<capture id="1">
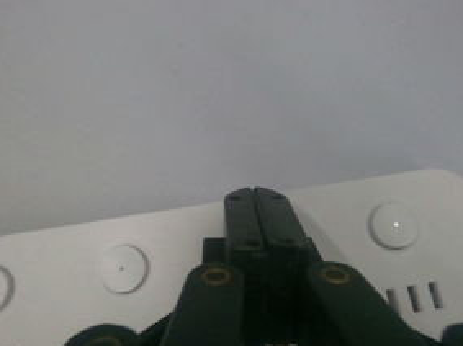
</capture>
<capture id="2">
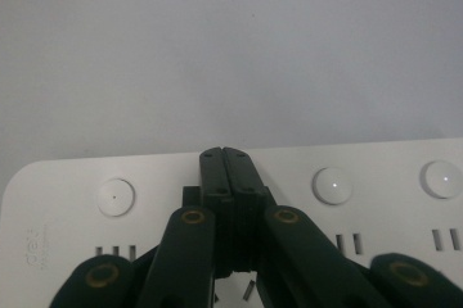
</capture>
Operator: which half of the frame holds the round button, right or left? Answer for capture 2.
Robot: Right
